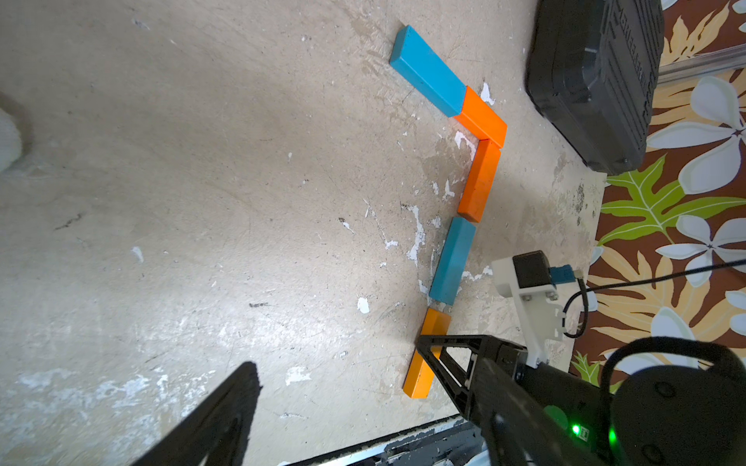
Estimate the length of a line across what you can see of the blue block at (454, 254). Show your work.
True size ≈ 9.0 cm
Edges: (440, 301), (465, 219)
Size in the image = √((465 − 440)² + (301 − 219)²) = 86 px
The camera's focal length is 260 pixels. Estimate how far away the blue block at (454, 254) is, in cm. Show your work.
Distance from the camera = focal length × true size / size in the image = 260 × 9.0 / 86 = 27.2 cm
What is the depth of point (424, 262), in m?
0.28
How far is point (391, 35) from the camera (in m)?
0.23
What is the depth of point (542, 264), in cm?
23.0
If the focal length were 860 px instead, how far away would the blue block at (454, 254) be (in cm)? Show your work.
Distance from the camera = focal length × true size / size in the image = 860 × 9.0 / 86 = 90.0 cm
